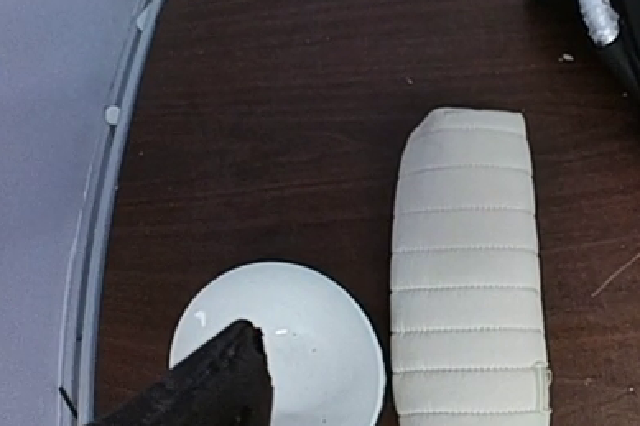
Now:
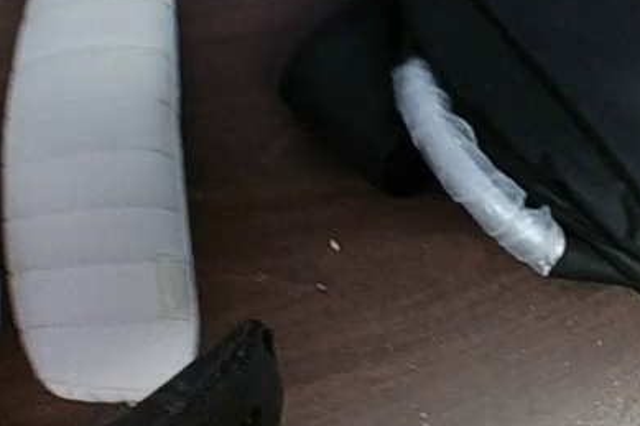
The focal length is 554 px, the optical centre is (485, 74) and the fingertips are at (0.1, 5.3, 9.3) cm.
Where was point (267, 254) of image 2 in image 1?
[593, 363]
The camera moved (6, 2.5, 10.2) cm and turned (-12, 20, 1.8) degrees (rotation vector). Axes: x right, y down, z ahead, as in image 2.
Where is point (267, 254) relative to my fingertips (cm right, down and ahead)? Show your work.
In image 1: (593, 363)
Lens distortion: too large to triangulate
Depth ~ 23.9 cm
Right of the camera ~ -10.3 cm
Down from the camera ~ 8.5 cm
From the fingertips = (right, down, depth) - fingertips = (-10.3, 8.5, 23.9) - (0.1, 5.3, 9.3) = (-10.4, 3.2, 14.6) cm
Between the fingers? no
